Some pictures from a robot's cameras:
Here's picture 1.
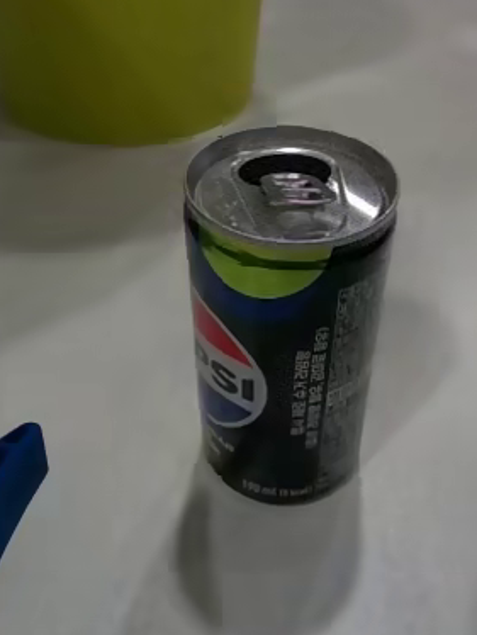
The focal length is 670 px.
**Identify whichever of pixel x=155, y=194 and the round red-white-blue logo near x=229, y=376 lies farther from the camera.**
pixel x=155, y=194

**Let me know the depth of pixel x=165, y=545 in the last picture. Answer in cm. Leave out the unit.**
20.3

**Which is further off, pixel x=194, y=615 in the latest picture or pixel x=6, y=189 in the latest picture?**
pixel x=6, y=189 in the latest picture

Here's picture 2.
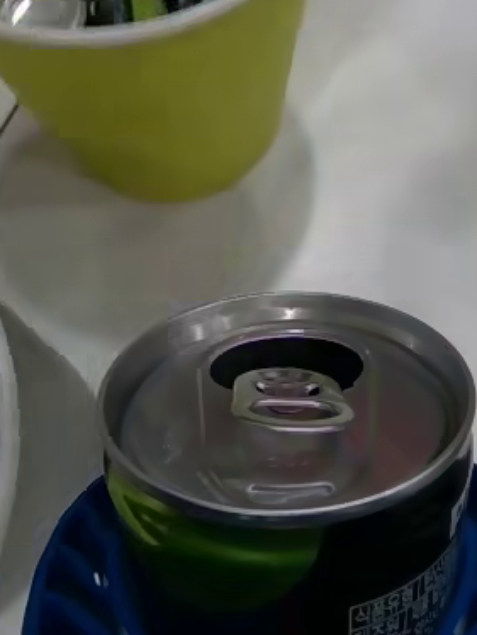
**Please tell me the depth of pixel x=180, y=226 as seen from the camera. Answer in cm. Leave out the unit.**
45.1

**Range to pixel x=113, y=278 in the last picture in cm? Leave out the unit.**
44.7

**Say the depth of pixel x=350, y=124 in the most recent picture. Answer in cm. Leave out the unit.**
46.0

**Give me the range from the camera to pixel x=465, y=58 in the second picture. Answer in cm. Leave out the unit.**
46.6

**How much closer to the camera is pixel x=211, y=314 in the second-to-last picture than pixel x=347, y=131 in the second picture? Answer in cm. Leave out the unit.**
29.4

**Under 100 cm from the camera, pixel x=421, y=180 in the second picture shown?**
yes

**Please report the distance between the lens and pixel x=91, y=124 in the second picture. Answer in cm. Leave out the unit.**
33.6

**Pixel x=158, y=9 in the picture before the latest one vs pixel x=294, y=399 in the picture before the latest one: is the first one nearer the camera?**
no

